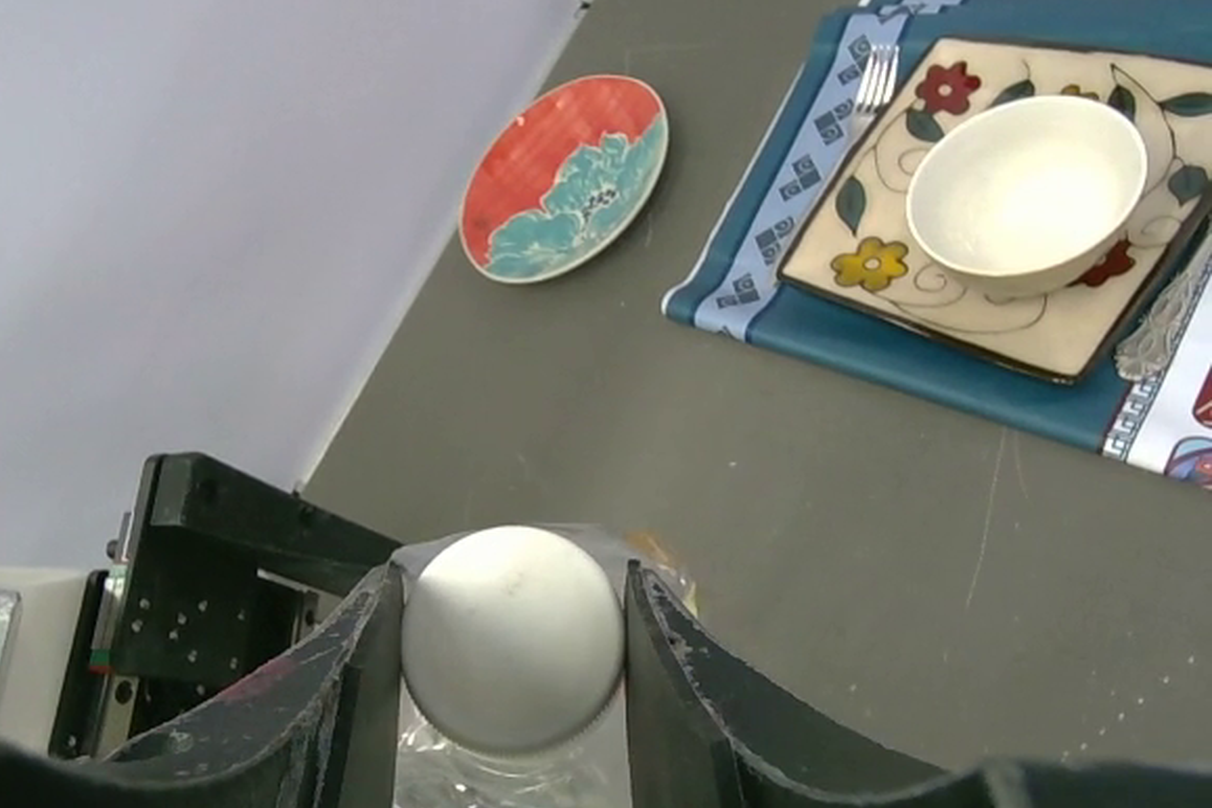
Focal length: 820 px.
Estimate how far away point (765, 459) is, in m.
0.560
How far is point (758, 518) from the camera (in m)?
0.547
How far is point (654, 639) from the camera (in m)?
0.107
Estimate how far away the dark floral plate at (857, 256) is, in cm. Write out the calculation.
Actual span ≈ 21.3 cm
Opposite edges: (874, 127), (1184, 246)
Span in the image = √((1184 − 874)² + (246 − 127)²) = 332 px
Distance = focal length × actual span / span in the image = 820 × 21.3 / 332 = 52.6 cm
